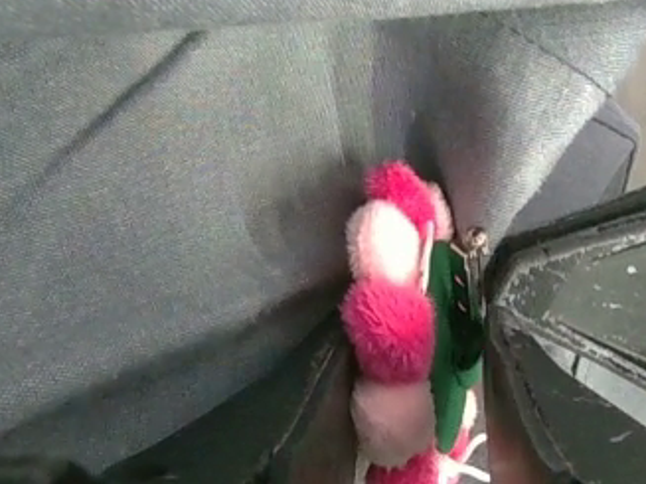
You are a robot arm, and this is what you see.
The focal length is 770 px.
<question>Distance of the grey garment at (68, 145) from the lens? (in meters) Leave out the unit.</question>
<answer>0.104</answer>
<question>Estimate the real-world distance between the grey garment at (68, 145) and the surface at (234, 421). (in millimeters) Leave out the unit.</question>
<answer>43</answer>
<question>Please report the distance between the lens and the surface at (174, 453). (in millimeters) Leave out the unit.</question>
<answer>81</answer>
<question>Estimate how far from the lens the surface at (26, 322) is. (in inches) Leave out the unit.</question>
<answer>3.9</answer>
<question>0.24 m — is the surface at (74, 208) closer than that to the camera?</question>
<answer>Yes.</answer>
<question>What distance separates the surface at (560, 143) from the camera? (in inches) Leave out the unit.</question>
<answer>5.8</answer>
